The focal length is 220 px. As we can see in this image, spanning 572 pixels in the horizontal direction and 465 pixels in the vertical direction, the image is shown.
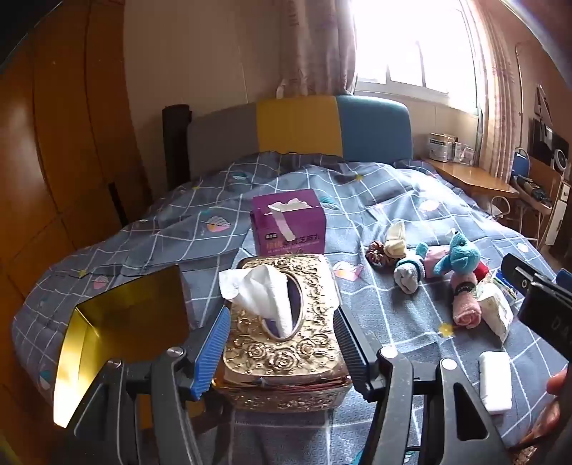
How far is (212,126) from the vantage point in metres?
0.936

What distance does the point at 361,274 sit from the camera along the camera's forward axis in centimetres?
37.3

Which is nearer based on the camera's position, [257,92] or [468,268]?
[468,268]

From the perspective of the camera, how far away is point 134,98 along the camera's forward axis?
971 millimetres

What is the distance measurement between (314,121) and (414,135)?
73.8cm

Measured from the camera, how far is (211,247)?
0.503 meters

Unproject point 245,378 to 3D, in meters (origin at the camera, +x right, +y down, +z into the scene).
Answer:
(-0.027, 0.102, 0.150)

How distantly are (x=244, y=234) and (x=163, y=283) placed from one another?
23.4 cm

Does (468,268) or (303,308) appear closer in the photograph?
(303,308)

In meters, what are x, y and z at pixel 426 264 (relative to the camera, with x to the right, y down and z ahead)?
(0.277, 0.029, 0.351)

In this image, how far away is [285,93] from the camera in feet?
3.227

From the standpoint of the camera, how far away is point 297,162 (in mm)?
907

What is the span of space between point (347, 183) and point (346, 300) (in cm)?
55.5

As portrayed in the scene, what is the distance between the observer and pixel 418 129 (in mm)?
1048

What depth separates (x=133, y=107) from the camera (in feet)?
3.297

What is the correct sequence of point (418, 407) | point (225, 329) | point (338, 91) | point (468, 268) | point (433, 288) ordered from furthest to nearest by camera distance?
point (338, 91), point (433, 288), point (468, 268), point (418, 407), point (225, 329)

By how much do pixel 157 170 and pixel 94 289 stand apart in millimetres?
1145
